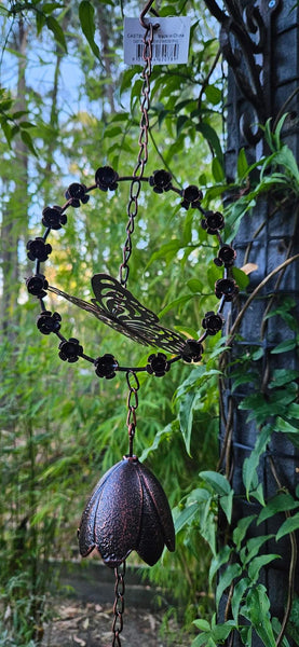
Query: Could you tell me how long the cast iron butterfly at pixel (125,314) is in the real world? Tell me briefly.
Result: Looks like 0.108 m.
Query: Kindly provide the distance between the bronze bell at pixel (126,515) and the white paper tag at pixel (162,40). Tell me briefly.
Result: Roughly 0.387 m in a straight line.
Query: Before I do anything, I need to know how wide the bronze bell at pixel (126,515) is. Tell me briefly.
Result: The bronze bell at pixel (126,515): about 0.069 m.
Query: Compute the depth of the cast iron butterfly at pixel (125,314) in camera coordinates. Tell me briefly.
Result: Somewhere near 0.558 m.
